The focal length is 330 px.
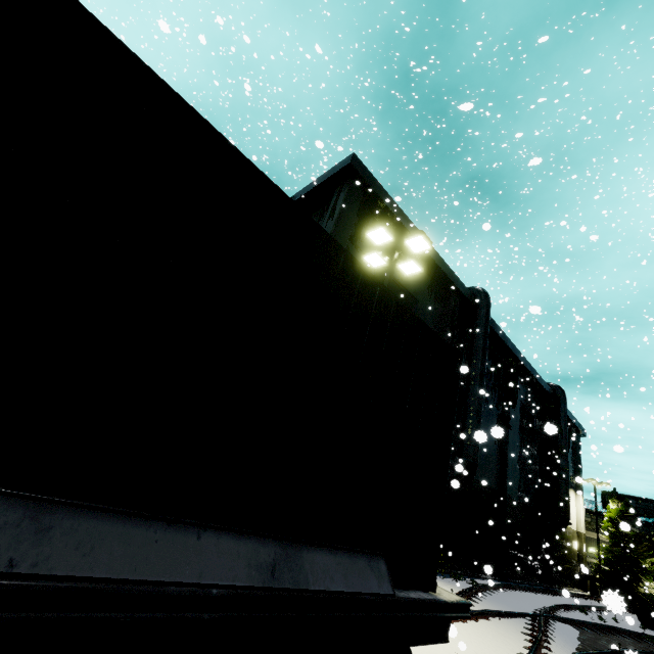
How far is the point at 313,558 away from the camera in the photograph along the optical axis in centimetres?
230

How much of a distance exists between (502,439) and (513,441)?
279 centimetres

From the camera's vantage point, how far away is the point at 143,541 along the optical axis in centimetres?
163

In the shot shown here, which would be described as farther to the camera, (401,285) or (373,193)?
(401,285)

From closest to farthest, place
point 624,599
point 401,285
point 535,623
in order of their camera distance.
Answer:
1. point 535,623
2. point 401,285
3. point 624,599

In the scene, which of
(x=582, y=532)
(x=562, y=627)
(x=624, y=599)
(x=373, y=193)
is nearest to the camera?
(x=562, y=627)

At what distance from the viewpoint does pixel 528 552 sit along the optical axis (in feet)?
80.9

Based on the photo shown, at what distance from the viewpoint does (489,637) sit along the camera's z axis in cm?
767

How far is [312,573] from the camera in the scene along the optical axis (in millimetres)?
2219

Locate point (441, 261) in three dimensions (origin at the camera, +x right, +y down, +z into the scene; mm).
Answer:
(6817, -3908, 19391)

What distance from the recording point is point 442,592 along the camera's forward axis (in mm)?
3412

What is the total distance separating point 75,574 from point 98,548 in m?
0.12

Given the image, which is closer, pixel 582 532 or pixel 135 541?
pixel 135 541

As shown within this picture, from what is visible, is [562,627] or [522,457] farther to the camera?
[522,457]

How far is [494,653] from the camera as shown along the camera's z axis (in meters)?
6.69

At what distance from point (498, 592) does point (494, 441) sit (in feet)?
35.4

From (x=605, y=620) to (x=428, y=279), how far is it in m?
20.5

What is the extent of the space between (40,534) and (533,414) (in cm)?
3531

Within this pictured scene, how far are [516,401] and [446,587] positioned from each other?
57.8 feet

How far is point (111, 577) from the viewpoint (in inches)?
57.5

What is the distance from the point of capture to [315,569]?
2.26m

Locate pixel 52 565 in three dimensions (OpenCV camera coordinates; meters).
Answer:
(-1.13, 0.98, 1.35)

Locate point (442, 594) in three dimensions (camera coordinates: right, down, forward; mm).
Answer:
(1177, 2712, 3318)
